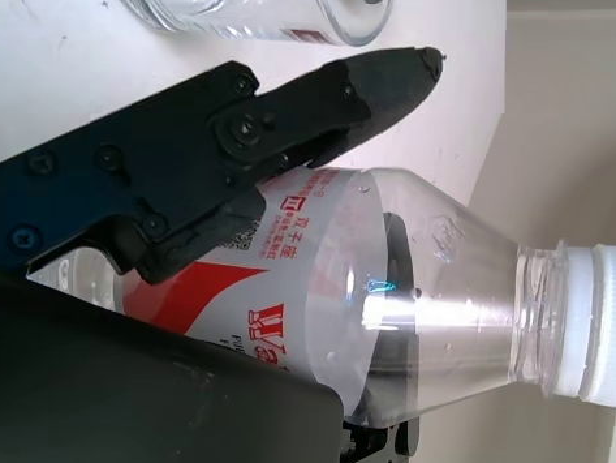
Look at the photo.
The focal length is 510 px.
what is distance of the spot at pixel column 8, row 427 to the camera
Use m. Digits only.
0.050
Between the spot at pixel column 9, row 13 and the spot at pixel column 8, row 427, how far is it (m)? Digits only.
0.128
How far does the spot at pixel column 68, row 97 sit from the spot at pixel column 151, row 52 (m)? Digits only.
0.038
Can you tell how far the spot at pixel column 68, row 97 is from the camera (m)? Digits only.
0.158
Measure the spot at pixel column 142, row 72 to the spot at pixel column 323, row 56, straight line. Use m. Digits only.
0.139
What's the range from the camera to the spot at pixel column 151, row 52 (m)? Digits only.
0.183
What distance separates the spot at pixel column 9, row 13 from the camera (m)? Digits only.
0.139
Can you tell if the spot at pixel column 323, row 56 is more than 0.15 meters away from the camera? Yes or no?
Yes
